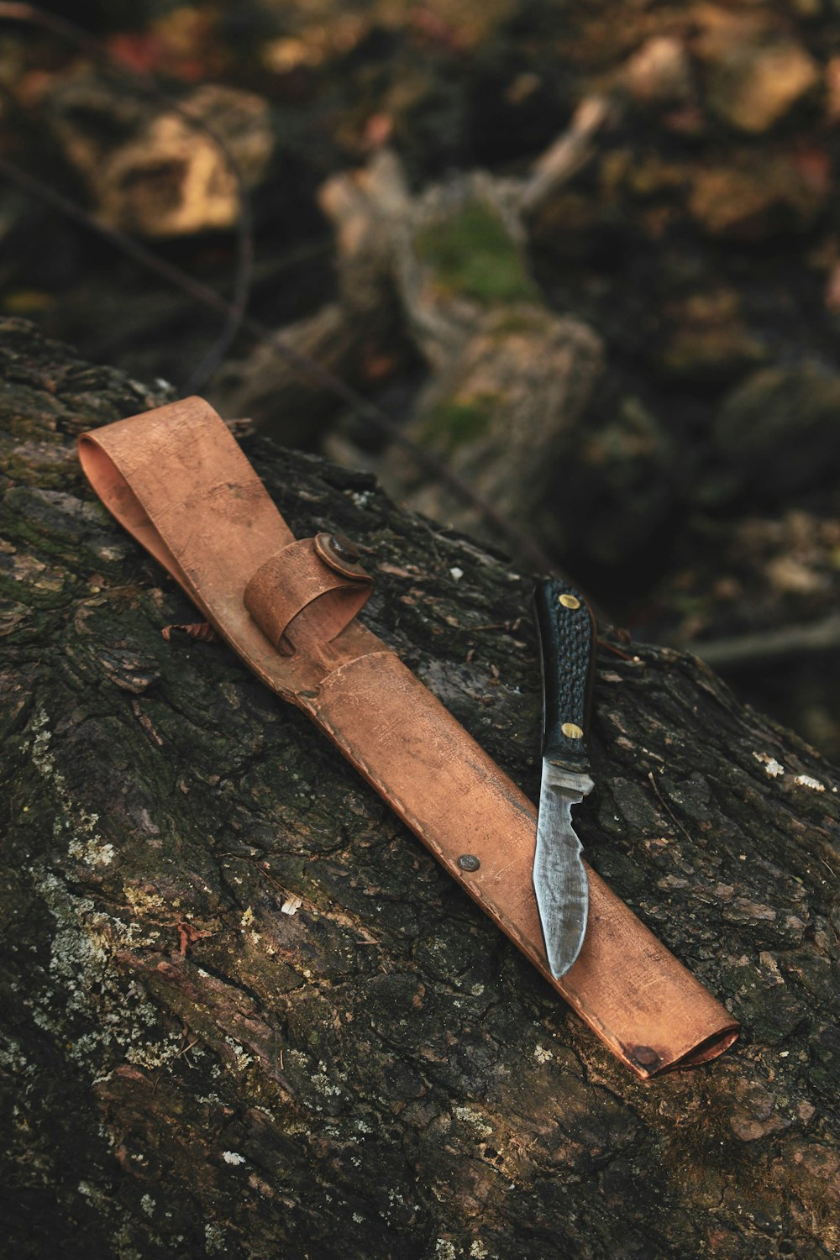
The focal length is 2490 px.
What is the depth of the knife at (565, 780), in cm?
101.0
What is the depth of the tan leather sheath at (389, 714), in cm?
101.8
